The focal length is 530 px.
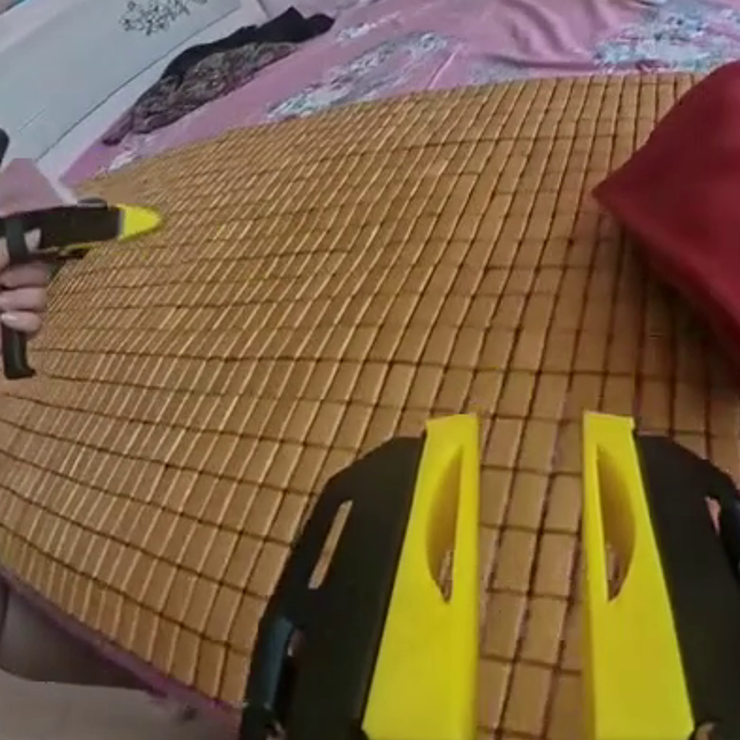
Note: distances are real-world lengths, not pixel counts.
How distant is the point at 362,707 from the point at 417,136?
68.4 centimetres

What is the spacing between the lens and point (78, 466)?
500mm

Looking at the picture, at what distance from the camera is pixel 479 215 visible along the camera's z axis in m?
0.487

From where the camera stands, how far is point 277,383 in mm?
445

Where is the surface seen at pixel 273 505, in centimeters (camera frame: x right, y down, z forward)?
(-6.9, 9.2, 36.8)

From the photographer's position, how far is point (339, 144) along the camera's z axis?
72.8 centimetres

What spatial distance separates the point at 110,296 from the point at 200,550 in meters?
0.471

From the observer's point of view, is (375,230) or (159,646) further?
(375,230)

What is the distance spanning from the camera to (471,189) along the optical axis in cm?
52.3

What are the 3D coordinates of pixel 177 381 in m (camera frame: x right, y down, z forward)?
(-0.187, 0.008, 0.513)

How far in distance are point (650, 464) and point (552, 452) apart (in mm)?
223

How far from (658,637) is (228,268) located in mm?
610

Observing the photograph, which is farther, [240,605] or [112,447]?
[112,447]

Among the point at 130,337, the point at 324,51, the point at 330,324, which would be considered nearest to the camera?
the point at 330,324

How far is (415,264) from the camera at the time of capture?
0.476m

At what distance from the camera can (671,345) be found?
30.9cm

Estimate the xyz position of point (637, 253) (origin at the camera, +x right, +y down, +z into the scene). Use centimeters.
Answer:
(20.4, -9.6, 37.5)

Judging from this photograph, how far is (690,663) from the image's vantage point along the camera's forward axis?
0.175ft

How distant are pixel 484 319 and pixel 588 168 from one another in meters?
0.221

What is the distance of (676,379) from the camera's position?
29.2cm

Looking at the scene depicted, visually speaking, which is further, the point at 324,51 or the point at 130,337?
the point at 324,51

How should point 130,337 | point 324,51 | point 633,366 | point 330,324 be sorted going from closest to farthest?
point 633,366, point 330,324, point 130,337, point 324,51

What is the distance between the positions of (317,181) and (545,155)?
0.291m
